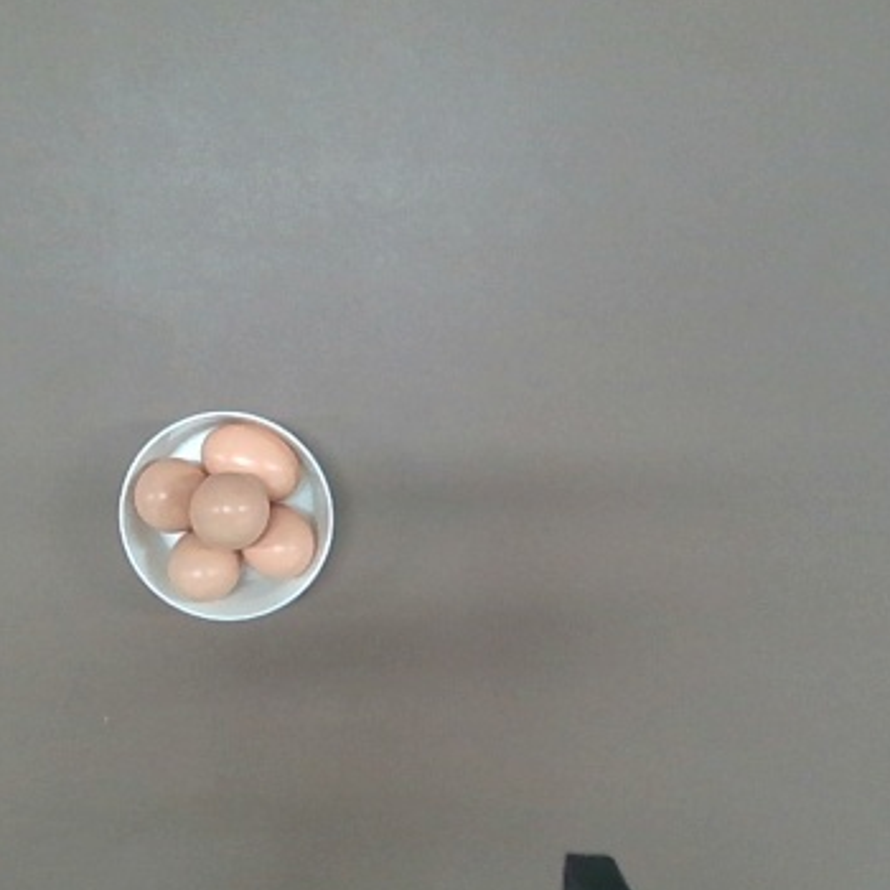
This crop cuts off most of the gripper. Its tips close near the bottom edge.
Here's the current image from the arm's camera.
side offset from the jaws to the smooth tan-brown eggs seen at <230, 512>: Left: 0.048 m
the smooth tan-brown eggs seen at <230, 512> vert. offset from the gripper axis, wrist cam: Up: 0.020 m
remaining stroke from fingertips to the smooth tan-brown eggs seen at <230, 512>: 0.369 m
